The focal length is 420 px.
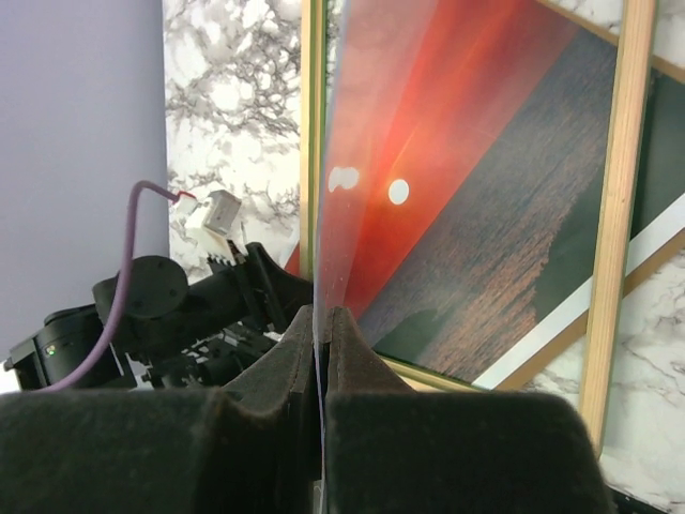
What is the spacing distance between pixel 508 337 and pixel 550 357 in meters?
0.037

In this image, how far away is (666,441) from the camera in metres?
0.307

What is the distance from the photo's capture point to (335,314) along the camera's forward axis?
5.11 inches

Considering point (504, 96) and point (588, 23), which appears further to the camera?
point (504, 96)

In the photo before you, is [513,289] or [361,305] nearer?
[513,289]

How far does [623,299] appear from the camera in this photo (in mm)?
315

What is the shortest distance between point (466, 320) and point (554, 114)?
19.5 centimetres

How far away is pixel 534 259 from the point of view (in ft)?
1.157

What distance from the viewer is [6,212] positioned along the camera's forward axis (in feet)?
2.138

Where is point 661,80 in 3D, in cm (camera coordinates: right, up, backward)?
(21.8, 12.3, -28.5)

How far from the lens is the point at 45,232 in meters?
0.692

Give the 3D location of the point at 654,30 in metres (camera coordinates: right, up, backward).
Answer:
(0.212, 0.157, -0.286)

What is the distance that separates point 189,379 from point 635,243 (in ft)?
1.767

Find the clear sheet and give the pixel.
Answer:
(359, 129)

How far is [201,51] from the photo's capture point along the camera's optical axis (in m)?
0.657

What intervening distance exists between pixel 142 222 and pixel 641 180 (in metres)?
0.789

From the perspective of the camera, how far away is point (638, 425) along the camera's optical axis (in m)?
0.318
